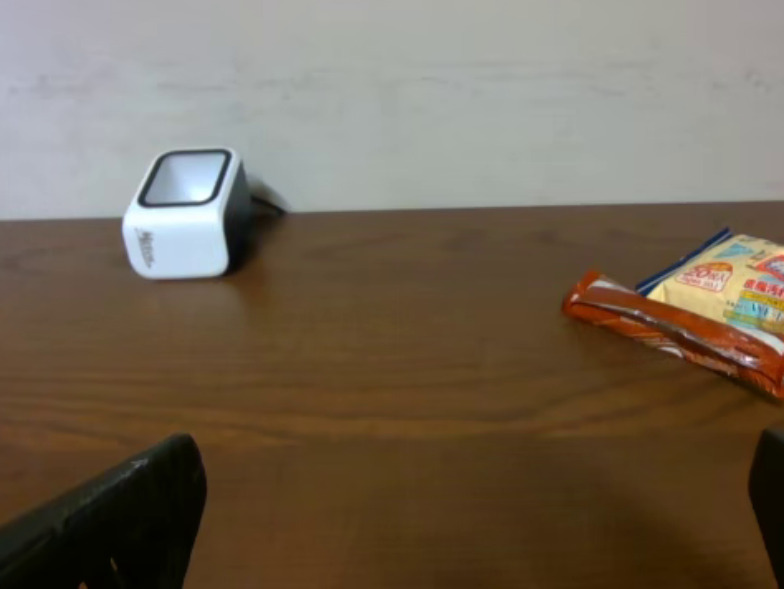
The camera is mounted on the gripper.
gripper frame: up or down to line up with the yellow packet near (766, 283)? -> down
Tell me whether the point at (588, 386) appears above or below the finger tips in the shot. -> above
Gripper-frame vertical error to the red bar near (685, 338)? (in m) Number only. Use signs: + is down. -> 0.108
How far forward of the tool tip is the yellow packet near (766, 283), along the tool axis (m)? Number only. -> 0.269
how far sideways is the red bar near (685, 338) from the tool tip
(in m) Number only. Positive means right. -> 0.143
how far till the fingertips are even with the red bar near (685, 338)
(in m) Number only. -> 0.243
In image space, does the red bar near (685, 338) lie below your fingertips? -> no
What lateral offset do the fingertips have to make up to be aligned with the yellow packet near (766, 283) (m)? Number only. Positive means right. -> 0.204
